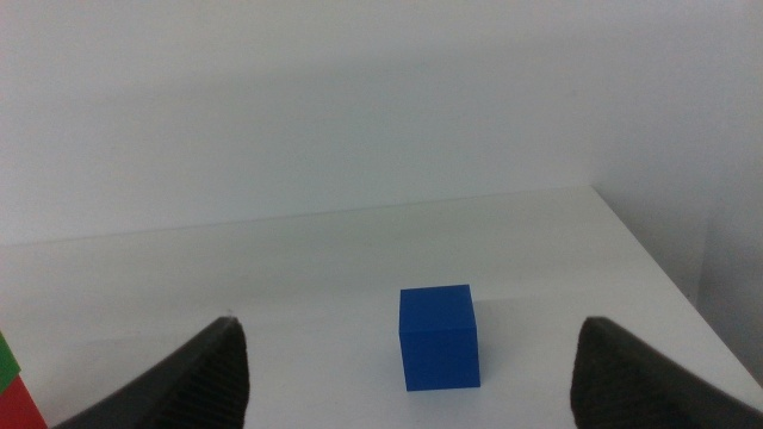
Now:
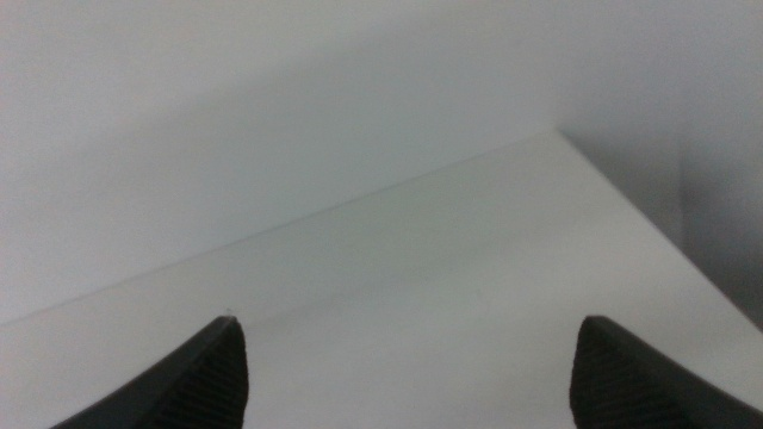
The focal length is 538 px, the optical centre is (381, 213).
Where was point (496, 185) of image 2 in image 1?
[523, 219]
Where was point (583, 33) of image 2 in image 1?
[638, 96]
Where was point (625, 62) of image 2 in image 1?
[672, 133]
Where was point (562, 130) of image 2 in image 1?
[596, 185]
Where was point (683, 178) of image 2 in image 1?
[706, 262]
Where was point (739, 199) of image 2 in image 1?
[759, 291]
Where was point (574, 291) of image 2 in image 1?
hidden
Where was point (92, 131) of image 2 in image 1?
[148, 77]
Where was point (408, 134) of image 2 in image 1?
[446, 152]
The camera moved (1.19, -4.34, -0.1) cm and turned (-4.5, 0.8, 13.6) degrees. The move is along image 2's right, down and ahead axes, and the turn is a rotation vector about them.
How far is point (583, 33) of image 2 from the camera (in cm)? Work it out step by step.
In image 1: (638, 96)
Lens distortion: small
With the camera's turn undone = (638, 96) rotated by (4.5, -0.8, -13.6) degrees = (595, -6)
Shift in y = -6 - 33 = -39 px
Pixels from centre = -6 - 213 = -219 px
Depth = (focal length * move down - pixels from centre * move ahead) / shift = (538 * (-4.34) - (-219) * (-0.1)) / (-39) = (-2334.92 - 21.9) / (-39) = -2356.82 / (-39) = 60.4 cm
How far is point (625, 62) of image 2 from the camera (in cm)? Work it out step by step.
In image 1: (672, 133)
Lens distortion: small
With the camera's turn undone = (672, 133) rotated by (4.5, -0.8, -13.6) degrees = (636, 24)
Shift in y = 24 - 62 = -38 px
Pixels from centre = 24 - 213 = -189 px
Depth = (focal length * move down - pixels from centre * move ahead) / shift = (538 * (-4.34) - (-189) * (-0.1)) / (-38) = (-2334.92 - 18.9) / (-38) = -2353.82 / (-38) = 61.9 cm
